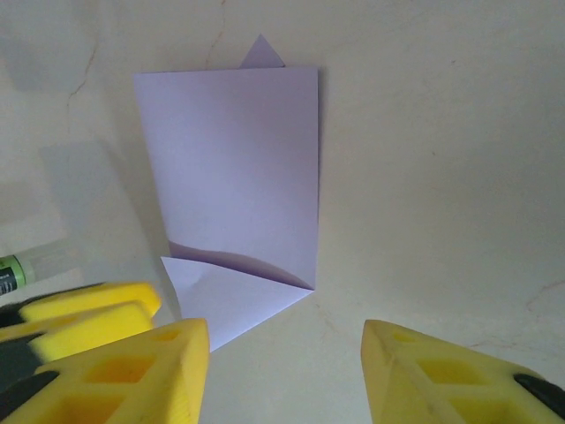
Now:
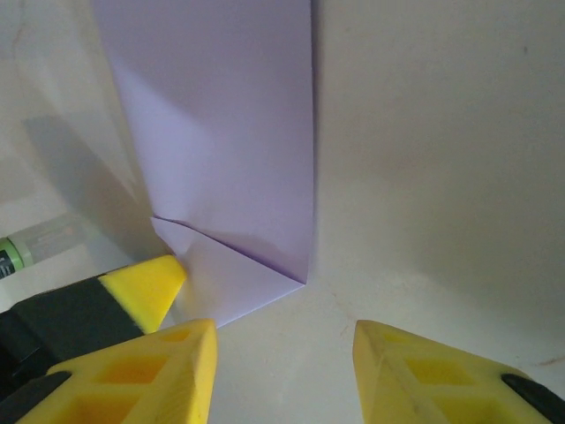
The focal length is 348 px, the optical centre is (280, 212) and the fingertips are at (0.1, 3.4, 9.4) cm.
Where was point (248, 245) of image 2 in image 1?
[256, 267]
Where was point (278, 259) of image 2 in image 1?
[285, 274]
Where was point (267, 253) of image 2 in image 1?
[275, 271]
